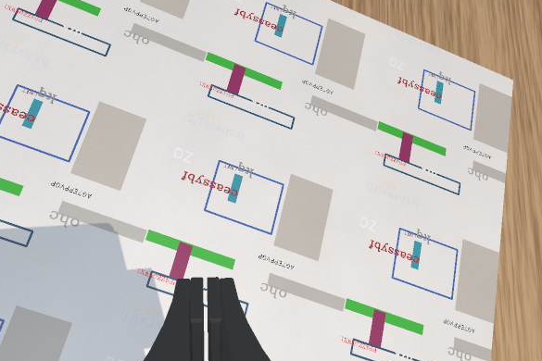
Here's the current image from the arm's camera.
> How far off is the sheet of paper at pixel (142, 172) from the fingertips in each gripper direction (cm)?
Left: 1.9 cm, up: 1.4 cm, forward: 6.5 cm
> How big a vertical shift, in the end effector's frame, aims the gripper at the spot at pixel (19, 168) (cm)?
Up: 1.7 cm
> Which side of the fingers is the spot at pixel (19, 168) on, and how far over?
A) right: 5.3 cm
B) left: 5.3 cm
B) left: 5.3 cm
